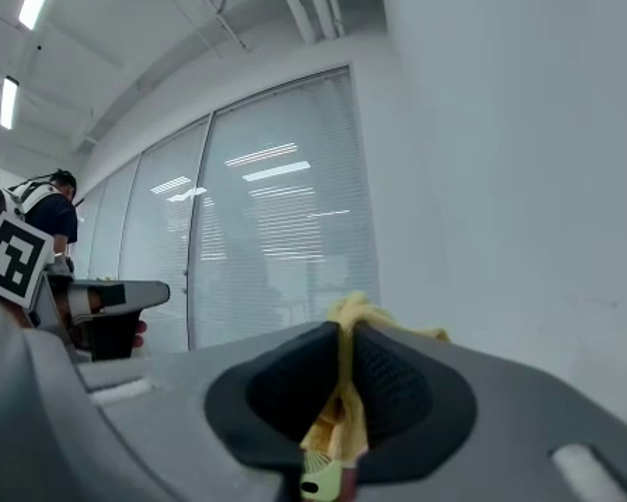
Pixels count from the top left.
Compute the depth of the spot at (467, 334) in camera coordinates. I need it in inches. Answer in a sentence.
The depth of the spot at (467, 334) is 19.6in.

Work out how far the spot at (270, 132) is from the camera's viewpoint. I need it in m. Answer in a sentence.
Seen from the camera, the spot at (270, 132) lies at a depth of 1.113m.

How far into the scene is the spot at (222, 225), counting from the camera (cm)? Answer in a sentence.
The estimated depth of the spot at (222, 225) from the camera is 115.6cm.

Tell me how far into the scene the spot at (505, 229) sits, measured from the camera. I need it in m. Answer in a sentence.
The spot at (505, 229) lies at roughly 0.258m from the camera.

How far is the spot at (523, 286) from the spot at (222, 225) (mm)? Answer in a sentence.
The direct distance between the spot at (523, 286) and the spot at (222, 225) works out to 1254mm.

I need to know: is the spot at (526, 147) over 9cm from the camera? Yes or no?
yes

